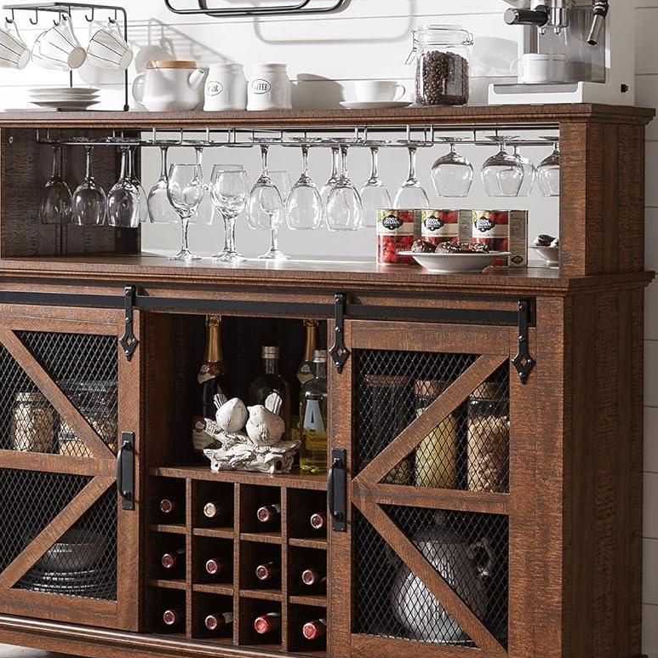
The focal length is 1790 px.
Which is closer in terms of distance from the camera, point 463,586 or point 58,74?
point 463,586

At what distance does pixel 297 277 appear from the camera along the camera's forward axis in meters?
3.71

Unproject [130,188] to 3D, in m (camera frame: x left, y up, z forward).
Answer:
(0.48, 0.34, 4.30)

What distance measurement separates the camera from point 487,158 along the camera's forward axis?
3.97m

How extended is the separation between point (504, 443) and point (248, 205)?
0.86 m

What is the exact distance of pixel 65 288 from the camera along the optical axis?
4007 mm

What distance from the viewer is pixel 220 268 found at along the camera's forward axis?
12.6 feet

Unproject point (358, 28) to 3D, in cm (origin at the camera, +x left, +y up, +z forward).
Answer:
(-7, 70, 416)

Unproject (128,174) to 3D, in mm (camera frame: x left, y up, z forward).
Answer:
(492, 377, 4353)

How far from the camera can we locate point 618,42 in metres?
3.71

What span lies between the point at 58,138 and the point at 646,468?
162 cm

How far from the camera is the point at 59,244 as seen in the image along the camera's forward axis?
4.39 meters

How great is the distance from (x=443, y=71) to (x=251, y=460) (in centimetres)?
93

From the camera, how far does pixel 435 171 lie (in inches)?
154

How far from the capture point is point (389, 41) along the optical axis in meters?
4.12

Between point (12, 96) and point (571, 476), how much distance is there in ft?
6.10

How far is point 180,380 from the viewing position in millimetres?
4027

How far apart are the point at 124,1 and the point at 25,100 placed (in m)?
0.37

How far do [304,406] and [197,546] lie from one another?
38 centimetres
